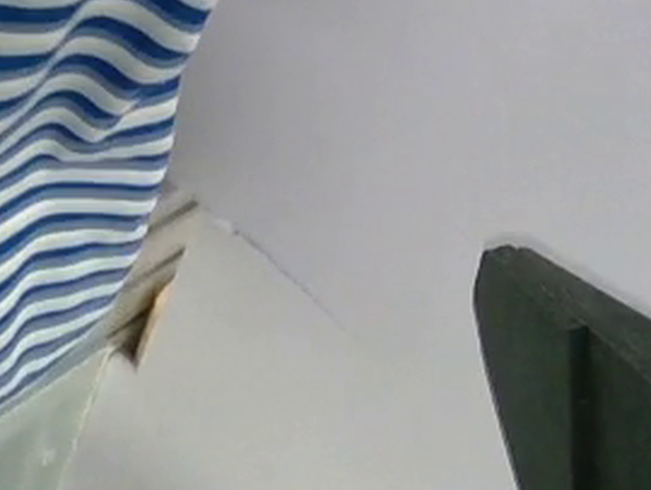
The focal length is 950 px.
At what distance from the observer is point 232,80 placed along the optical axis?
268mm

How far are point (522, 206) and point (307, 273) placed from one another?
0.082 meters

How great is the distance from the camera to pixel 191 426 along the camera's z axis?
363 millimetres

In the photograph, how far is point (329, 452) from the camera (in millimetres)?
321

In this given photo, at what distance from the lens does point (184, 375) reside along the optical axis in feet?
1.152

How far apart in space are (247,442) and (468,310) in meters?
0.125

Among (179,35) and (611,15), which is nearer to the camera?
(179,35)

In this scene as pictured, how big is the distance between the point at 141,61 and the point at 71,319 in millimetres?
87

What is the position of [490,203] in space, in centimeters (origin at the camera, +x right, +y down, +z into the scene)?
(3.9, -1.0, 23.3)

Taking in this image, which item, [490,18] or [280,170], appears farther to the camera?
[280,170]

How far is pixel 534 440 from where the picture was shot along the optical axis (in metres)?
0.126

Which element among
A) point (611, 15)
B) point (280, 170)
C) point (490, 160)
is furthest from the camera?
point (280, 170)

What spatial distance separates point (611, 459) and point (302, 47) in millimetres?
167

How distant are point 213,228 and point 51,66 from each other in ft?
0.478

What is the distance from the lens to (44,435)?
1.205 feet

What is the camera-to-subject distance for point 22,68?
0.155m

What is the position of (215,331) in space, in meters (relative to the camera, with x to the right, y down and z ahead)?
(-0.038, 0.029, 0.330)

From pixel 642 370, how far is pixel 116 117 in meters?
0.117

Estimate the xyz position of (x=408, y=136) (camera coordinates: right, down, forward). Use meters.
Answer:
(0.021, -0.027, 0.239)

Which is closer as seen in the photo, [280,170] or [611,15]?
[611,15]

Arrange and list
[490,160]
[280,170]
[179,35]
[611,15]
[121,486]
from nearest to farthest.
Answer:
[179,35], [611,15], [490,160], [280,170], [121,486]

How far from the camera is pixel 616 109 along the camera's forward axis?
199mm

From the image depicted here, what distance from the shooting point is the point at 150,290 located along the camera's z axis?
0.338m
